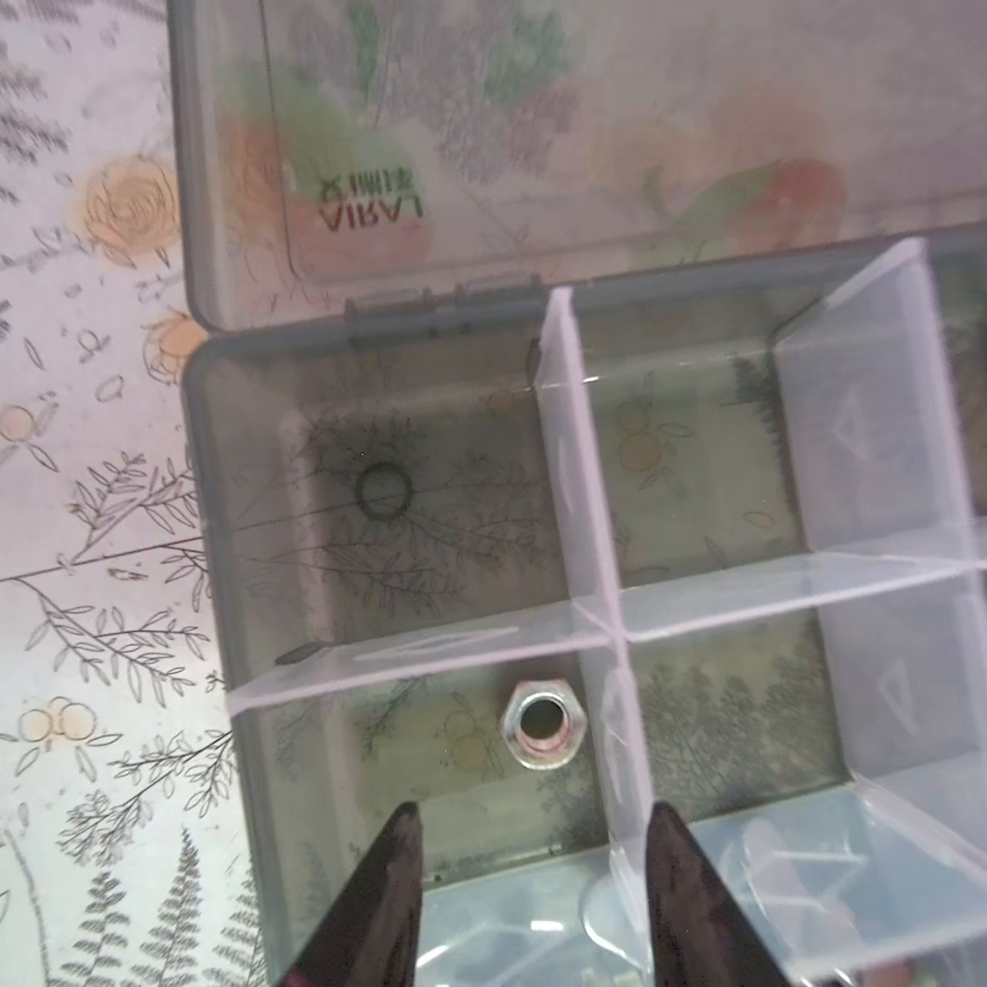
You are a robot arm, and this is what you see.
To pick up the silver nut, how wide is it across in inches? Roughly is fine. 1 in
